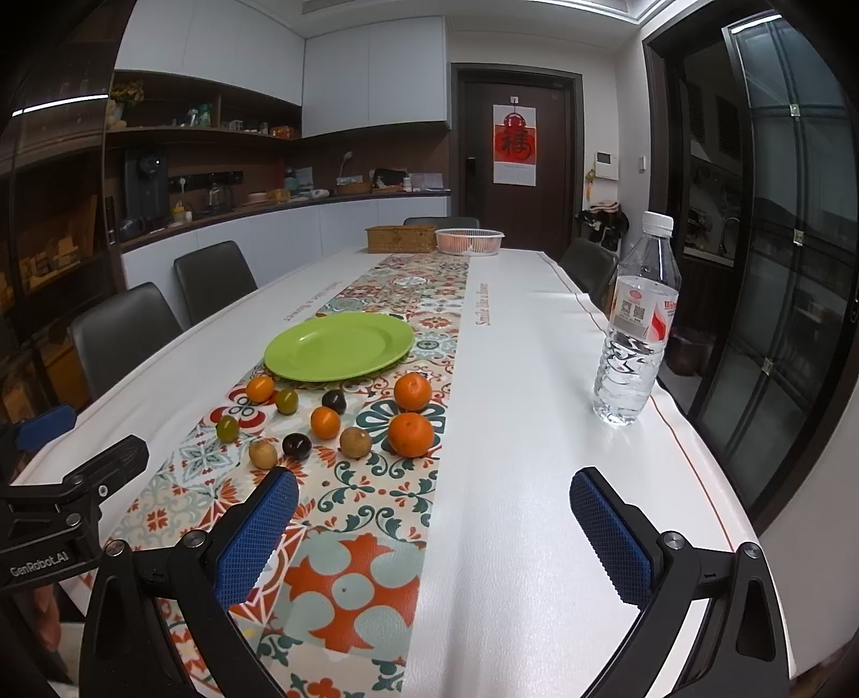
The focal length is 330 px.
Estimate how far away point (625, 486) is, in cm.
24.6
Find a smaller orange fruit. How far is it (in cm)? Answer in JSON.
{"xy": [323, 420], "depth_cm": 29.8}
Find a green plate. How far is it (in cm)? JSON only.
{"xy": [344, 345], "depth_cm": 47.8}
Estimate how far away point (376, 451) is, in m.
0.295
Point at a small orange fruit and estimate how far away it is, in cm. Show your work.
Pixel: (409, 435)
Endpoints: (387, 435), (434, 435)
Apparent span = 434 - 387 = 47 px
Physical span ≈ 4.0 cm
Distance = focal length × physical span / apparent span = 330 × 4.0 / 47 = 28.1 cm
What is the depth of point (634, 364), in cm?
27.7
